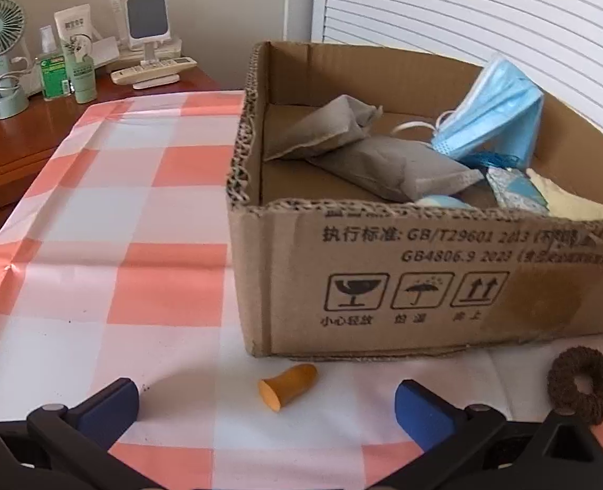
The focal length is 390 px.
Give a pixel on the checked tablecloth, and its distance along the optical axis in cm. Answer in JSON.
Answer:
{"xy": [103, 251], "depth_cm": 19.8}

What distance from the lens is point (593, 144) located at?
9.23 inches

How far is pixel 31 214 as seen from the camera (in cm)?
21.7

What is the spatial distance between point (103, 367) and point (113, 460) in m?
0.098

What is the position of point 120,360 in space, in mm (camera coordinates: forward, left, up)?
(152, 78, -49)

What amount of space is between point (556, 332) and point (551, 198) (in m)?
0.074

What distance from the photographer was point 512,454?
0.254ft

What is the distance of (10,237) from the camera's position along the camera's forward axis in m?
0.202

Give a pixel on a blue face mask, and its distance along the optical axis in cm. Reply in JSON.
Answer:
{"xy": [493, 114], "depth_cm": 22.4}

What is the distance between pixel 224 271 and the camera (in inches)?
7.68

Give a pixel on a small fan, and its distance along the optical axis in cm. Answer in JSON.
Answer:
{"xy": [0, 41], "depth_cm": 42.9}

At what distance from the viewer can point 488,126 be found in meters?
0.225

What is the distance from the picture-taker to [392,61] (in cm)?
31.2

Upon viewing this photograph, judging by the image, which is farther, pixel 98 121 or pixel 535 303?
pixel 98 121

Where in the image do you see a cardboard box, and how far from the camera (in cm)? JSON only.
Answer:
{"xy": [456, 279], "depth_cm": 13.1}

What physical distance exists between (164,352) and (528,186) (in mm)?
217

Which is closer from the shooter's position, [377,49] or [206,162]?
[206,162]

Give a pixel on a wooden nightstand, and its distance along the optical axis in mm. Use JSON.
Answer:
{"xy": [7, 146], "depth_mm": 417}

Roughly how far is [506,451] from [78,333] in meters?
0.175

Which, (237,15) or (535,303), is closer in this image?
(535,303)

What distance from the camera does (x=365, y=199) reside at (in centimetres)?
21.8

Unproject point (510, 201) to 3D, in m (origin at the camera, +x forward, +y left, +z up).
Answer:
(0.204, -0.120, 0.028)
